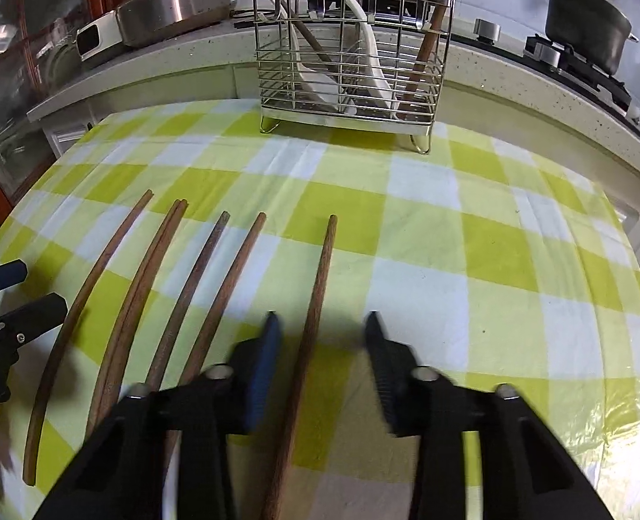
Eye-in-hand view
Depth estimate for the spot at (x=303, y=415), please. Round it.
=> Around 11 cm.
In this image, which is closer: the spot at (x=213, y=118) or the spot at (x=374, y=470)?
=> The spot at (x=374, y=470).
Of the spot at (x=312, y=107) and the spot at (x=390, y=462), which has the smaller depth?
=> The spot at (x=390, y=462).
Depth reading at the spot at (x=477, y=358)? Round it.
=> Around 12 cm.
